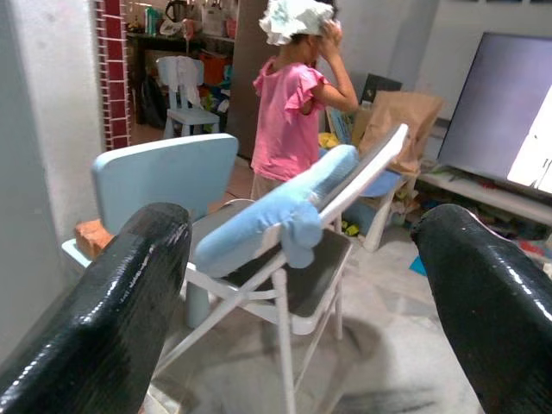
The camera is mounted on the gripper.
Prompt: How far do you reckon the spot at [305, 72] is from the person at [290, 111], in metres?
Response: About 0.119 m, straight-line.

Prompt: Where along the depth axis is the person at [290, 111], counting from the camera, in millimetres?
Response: Around 1037 mm.

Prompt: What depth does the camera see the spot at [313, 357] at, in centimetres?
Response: It's about 102.2 cm away.

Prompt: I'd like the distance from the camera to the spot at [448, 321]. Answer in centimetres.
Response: It's roughly 8.5 cm from the lens.

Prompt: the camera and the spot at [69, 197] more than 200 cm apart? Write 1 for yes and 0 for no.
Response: 0

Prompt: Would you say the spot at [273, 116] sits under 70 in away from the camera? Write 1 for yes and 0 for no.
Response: 1

